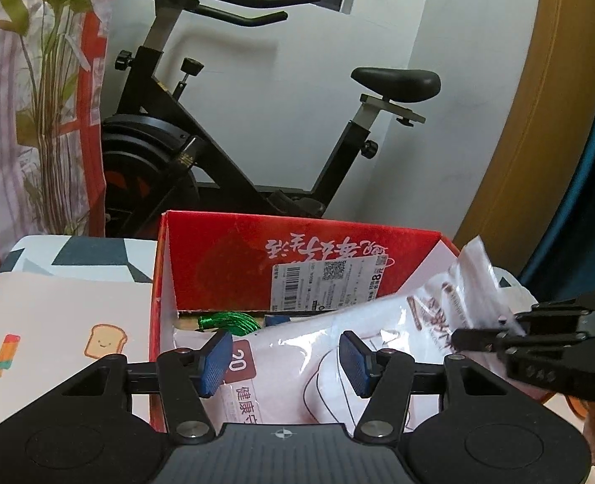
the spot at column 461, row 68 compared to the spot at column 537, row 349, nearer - The spot at column 537, row 349.
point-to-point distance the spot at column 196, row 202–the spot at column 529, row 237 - 95.7 centimetres.
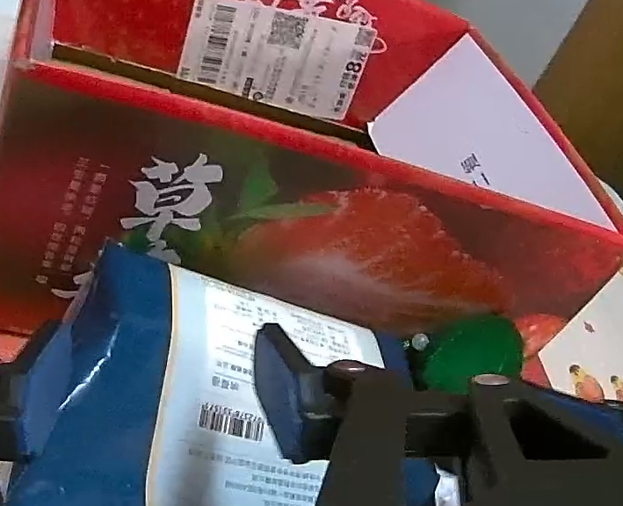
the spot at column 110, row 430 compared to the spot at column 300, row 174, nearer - The spot at column 110, row 430.
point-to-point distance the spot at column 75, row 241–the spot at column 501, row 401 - 16.6 centimetres.
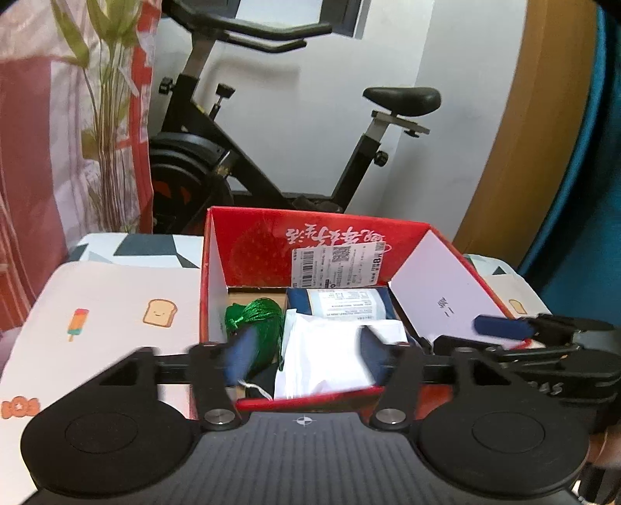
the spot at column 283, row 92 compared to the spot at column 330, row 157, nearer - The spot at column 283, row 92.
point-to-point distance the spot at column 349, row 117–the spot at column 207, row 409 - 117.2 centimetres.
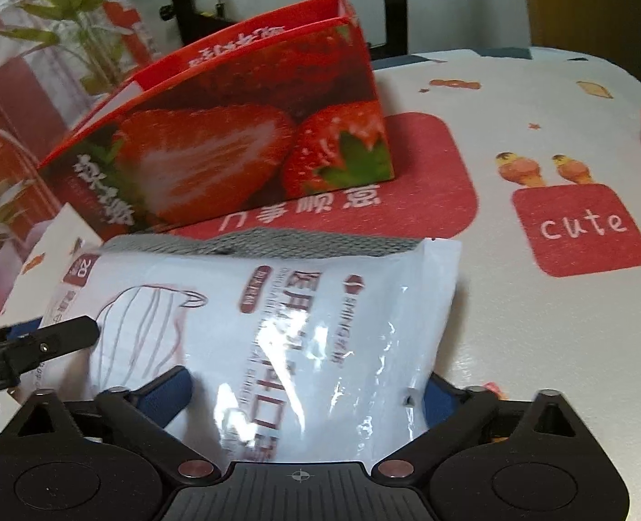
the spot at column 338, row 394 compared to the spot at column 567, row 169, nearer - The spot at column 338, row 394.
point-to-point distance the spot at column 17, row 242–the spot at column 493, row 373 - 65.5 centimetres.
